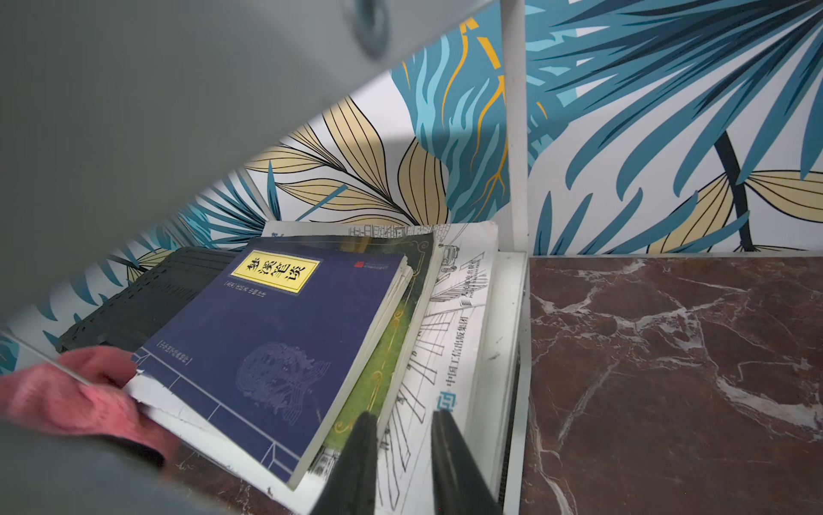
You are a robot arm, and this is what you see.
If the gripper was sweeping leftward in the camera view to line up with the blue book and stopped now, which describes its error, stopped short or overshot?

Stopped short.

If the robot turns its camera a little to the right, does the blue book move toward the middle of the view?

No.

Would lifting the fluffy pink cloth @ (61, 406) straight up in the picture leave it on the right side of the image?

No.

